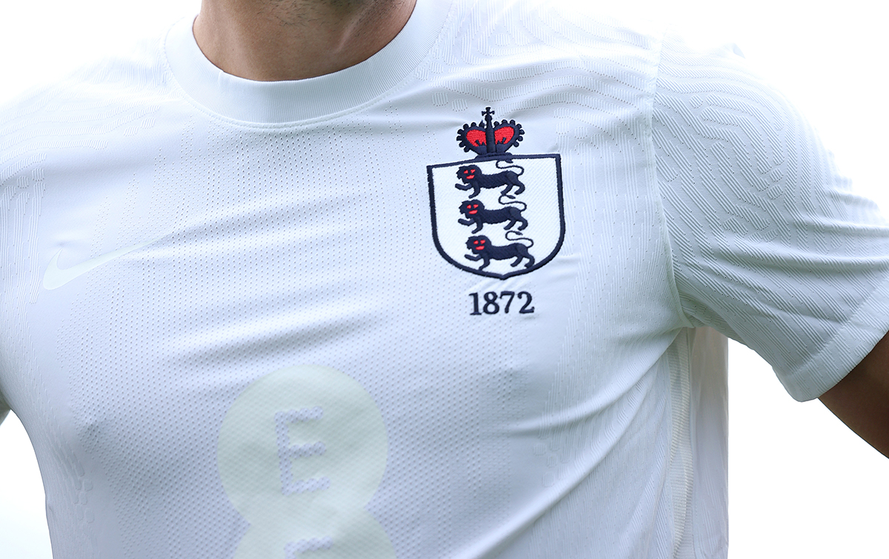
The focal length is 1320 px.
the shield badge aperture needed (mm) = 80
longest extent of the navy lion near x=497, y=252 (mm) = 42
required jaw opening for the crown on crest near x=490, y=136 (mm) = 42
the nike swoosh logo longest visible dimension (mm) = 80
